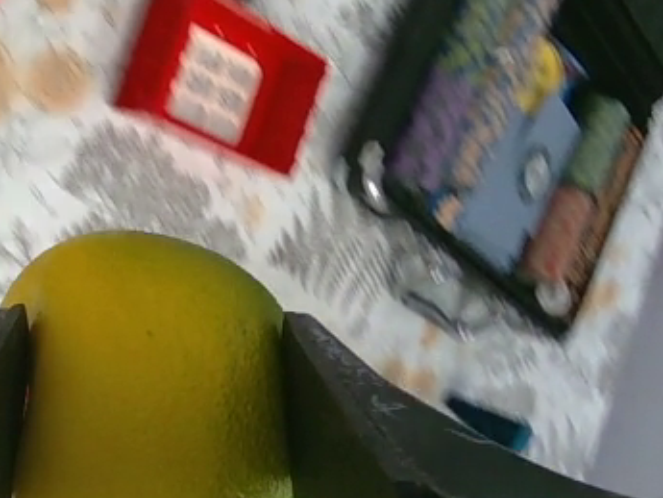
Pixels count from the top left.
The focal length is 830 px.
point (427,414) camera distance: 4 inches
the yellow-green lemon seen at (152,431) / point (427,414) distance: 2 inches
viewer distance to the yellow-green lemon seen at (152,431): 5 inches
measured depth of point (231,350): 5 inches
point (331,270) distance to camera: 20 inches
straight-line distance point (316,454) to point (166,481): 1 inch
nearer of point (6,125) and point (316,454): point (316,454)
